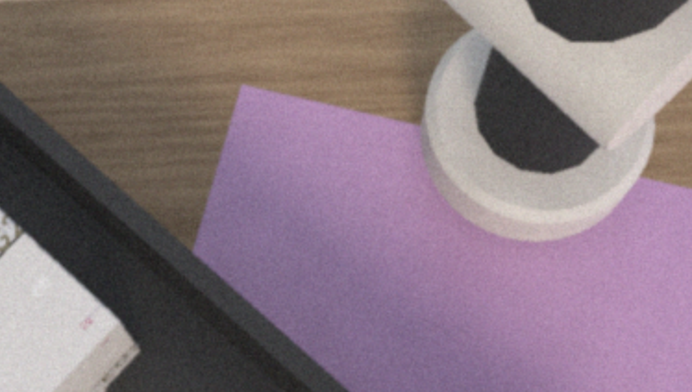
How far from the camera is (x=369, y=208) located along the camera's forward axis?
53.1 cm

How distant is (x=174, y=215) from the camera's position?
0.53 meters

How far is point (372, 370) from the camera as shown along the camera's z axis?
0.51m

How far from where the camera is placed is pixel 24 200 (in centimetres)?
52.5

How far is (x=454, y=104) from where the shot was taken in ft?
1.67

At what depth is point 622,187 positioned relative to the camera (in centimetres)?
50.1

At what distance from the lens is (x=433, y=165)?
0.52 meters

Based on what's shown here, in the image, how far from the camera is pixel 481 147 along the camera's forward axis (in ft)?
1.65
